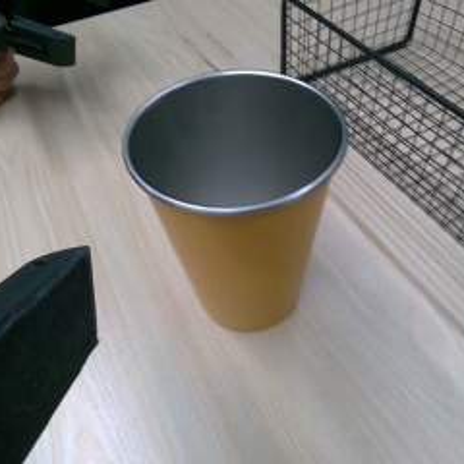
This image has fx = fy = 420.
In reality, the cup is 8 centimeters wide.
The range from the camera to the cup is 21 centimeters.
